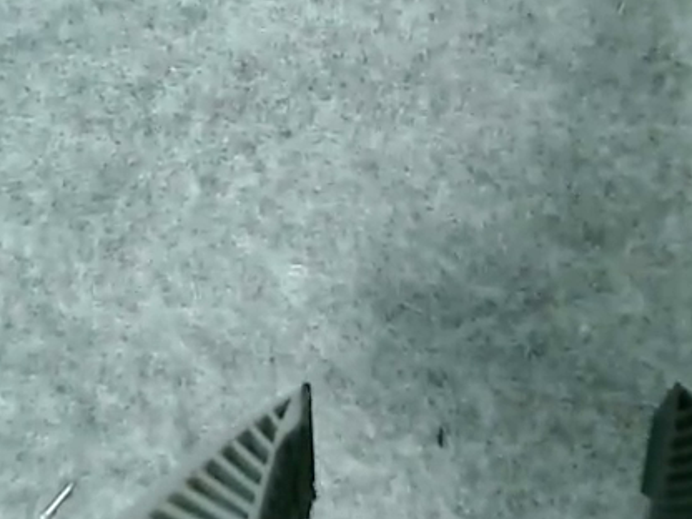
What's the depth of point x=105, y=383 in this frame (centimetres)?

I'd estimate 17.2 cm.

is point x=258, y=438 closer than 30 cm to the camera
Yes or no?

yes

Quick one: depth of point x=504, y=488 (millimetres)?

Looks like 163 mm.

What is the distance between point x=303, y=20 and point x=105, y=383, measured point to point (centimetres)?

The distance is about 9.5 cm.

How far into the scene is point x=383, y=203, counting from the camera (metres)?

Maybe 0.172 m.

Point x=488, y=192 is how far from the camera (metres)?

Point x=488, y=192 sits about 0.171 m away.

